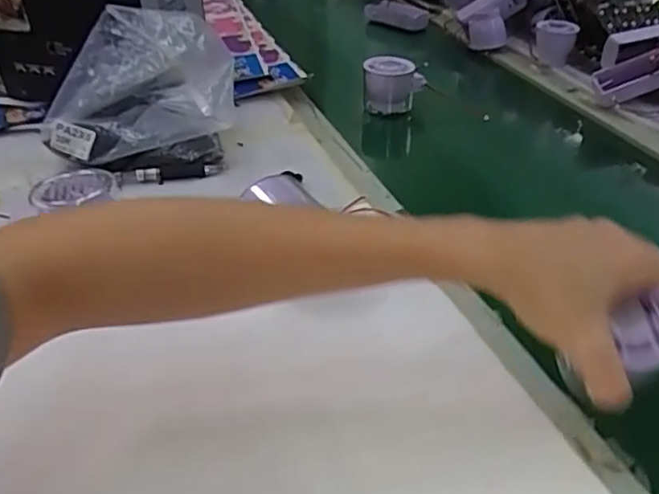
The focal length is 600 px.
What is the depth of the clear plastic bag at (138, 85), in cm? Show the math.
Edge pixels: (47, 114), (235, 114)
Actual size: about 17.5 cm
Size in pixels = 235 - 47 = 188 px
Distance = focal length * actual size / size in pixels = 600 * 17.5 / 188 = 55.9 cm
